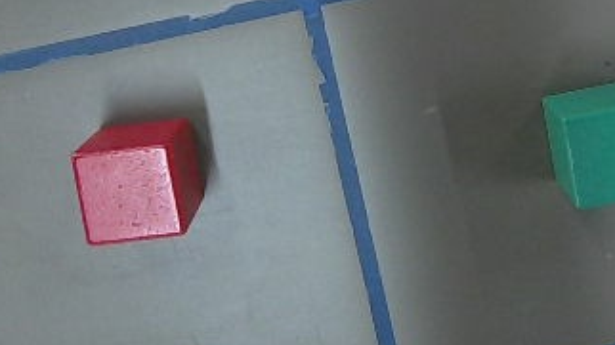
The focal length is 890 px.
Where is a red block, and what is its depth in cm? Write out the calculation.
Position in the image: (140, 176)
Opposite edges: (78, 190), (201, 172)
Span in the image = √((201 - 78)² + (190 - 172)²) = 124 px
Physical span ≈ 6.5 cm
Distance from the camera = focal length · physical span / span in the image = 890 · 6.5 / 124 = 46.7 cm
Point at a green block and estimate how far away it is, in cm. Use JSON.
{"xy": [606, 134], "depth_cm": 44.5}
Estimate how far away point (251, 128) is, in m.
0.489
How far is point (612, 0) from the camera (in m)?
0.484
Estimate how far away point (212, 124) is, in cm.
48.8
